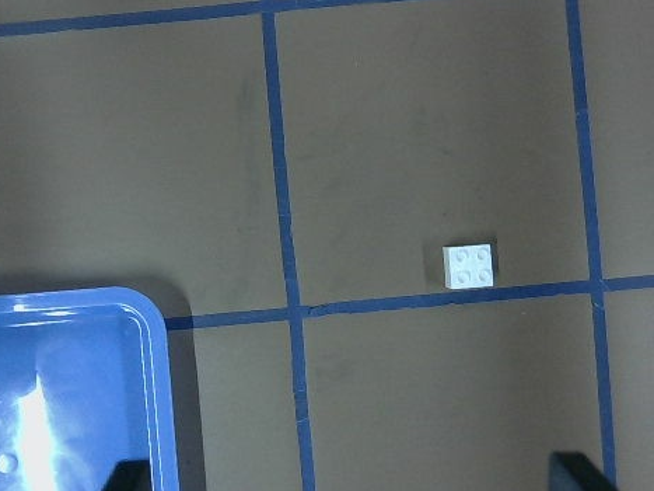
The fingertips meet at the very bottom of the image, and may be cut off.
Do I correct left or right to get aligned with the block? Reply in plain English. right
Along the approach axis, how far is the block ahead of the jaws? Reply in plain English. Close to 33.6 cm.
